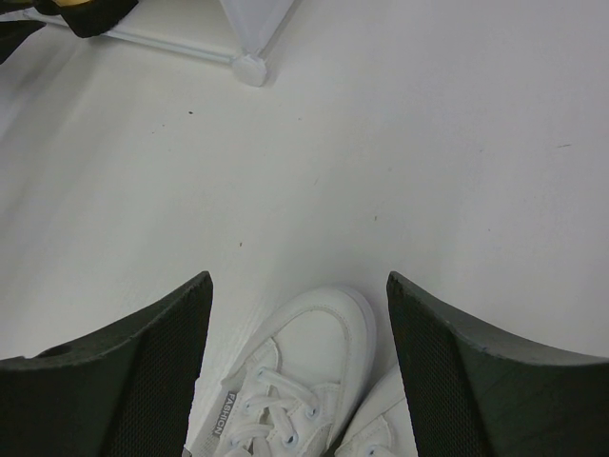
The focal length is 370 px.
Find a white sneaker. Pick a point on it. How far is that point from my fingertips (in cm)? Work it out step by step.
Where the fingertips would meet: pixel (297, 281), depth: about 14.9 cm
White sneaker: pixel (295, 383), depth: about 22.2 cm
Ahead = object depth - fingertip depth = 22.2 - 14.9 = 7.3 cm
Right of the fingertips: about -0.2 cm
Down from the fingertips: about 7.1 cm
Total distance = sqrt(ahead^2 + right^2 + down^2) = sqrt(7.3^2 + (-0.2)^2 + 7.1^2) = 10.2 cm
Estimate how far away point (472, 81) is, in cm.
34.3
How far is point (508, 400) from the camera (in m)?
0.062
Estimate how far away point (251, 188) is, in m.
0.351
